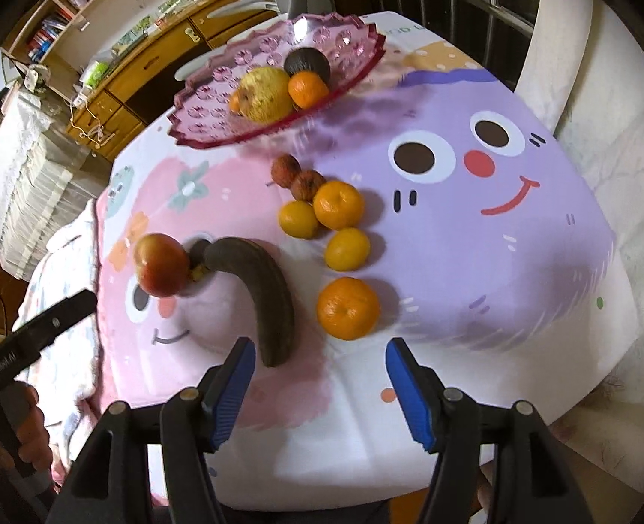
Input: Which lies at a shorter distance from the camera: the point at 151,333 or the point at 275,400?
1. the point at 275,400
2. the point at 151,333
Output: 1
Input: Let me know the depth of the point at 393,184.
1. 9 inches
2. 16 inches
3. 5 inches
4. 29 inches
Output: 1
Input: What distance is the point at 415,246 from the camera at?
1. 4 inches
2. 16 inches
3. 8 inches
Output: 3
Input: Of the two, the point at 241,357 and the point at 280,493, which one is farther back?
1. the point at 280,493
2. the point at 241,357
Output: 1
Input: Estimate depth: the point at 492,197.
1. 17 inches
2. 8 inches
Output: 2
Input: Not the pixel distance, the real one: how far is the point at 393,184 from the point at 492,197? A rough figure will do.
Output: 4 inches
Input: How far does the point at 241,357 sit from the point at 280,493?
1. 5 inches
2. 2 inches
3. 8 inches
4. 3 inches
Output: 3
